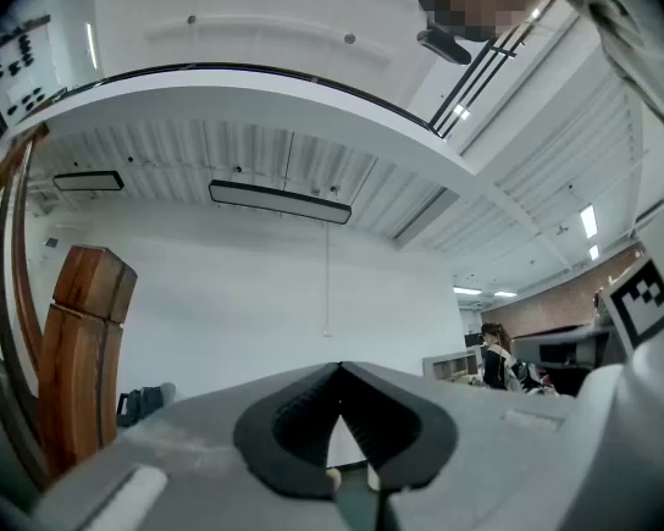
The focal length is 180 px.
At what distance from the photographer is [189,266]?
1.454 metres

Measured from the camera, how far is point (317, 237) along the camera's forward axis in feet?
6.687

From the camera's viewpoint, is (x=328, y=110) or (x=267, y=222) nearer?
(x=328, y=110)

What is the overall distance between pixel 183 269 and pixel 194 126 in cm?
121.2

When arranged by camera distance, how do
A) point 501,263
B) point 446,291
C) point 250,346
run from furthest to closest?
point 501,263, point 446,291, point 250,346

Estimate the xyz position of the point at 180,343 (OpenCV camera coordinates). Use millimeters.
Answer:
(-1229, 628, 1172)

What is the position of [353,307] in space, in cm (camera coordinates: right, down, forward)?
(21.4, 41.6, 180.2)

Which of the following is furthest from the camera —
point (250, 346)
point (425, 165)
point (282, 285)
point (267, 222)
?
point (267, 222)

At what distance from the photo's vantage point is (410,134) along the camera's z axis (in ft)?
3.379

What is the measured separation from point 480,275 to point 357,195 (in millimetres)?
3768

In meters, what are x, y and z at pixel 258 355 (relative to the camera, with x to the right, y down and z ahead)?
(-0.601, 0.734, 1.347)

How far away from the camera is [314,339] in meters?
1.547

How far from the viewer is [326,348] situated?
1.546m

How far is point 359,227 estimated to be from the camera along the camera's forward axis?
2222 millimetres

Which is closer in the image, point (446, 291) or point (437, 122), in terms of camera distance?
point (437, 122)

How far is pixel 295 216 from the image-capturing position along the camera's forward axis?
2070 mm

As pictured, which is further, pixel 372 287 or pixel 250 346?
pixel 372 287

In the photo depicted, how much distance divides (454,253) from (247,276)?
3.045 m

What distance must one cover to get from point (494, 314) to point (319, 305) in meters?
6.605

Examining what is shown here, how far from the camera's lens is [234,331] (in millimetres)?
1369

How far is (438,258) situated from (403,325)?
1362mm

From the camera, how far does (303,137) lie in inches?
47.67

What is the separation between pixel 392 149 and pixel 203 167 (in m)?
1.598
